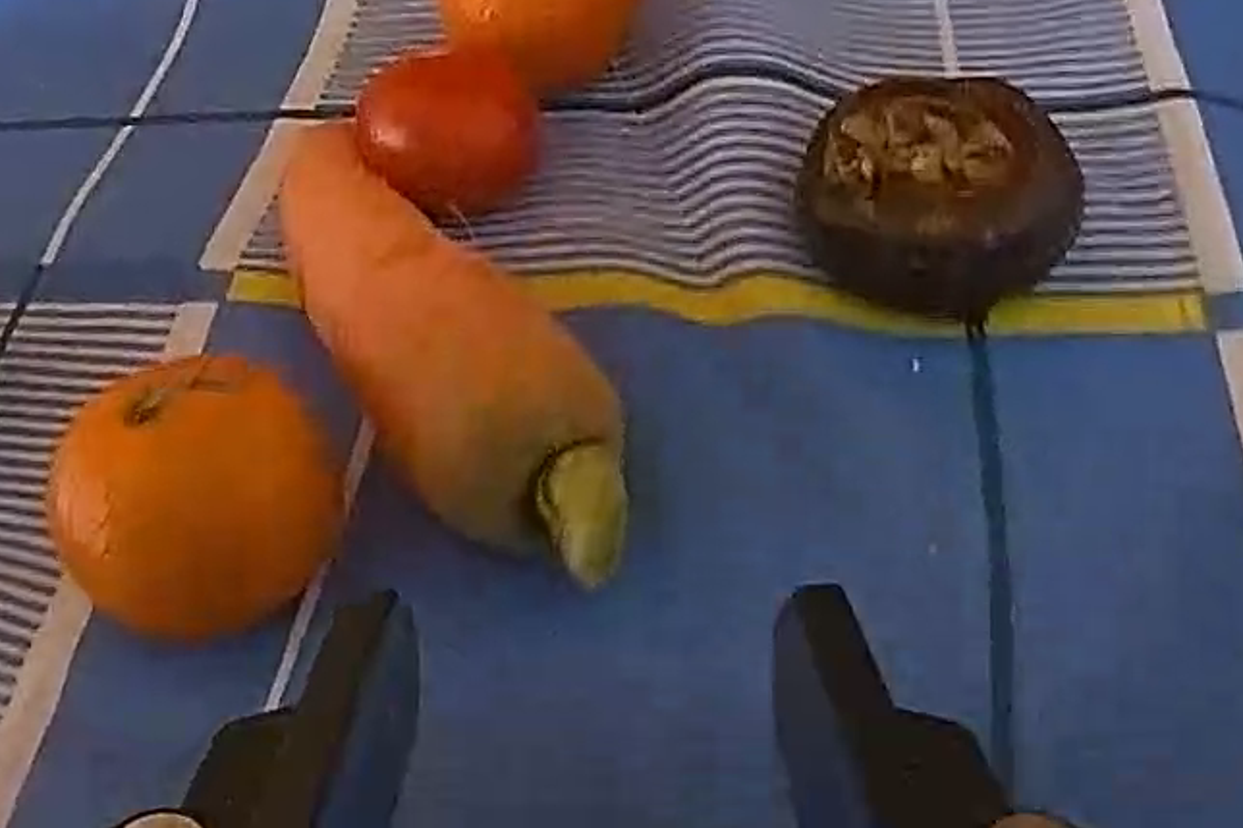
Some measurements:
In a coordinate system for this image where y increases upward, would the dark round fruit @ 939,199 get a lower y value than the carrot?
no
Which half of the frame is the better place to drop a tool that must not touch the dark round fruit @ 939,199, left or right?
left
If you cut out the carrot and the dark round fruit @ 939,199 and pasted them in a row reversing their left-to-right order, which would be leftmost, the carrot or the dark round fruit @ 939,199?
the dark round fruit
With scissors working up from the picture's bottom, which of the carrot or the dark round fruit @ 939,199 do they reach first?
the carrot
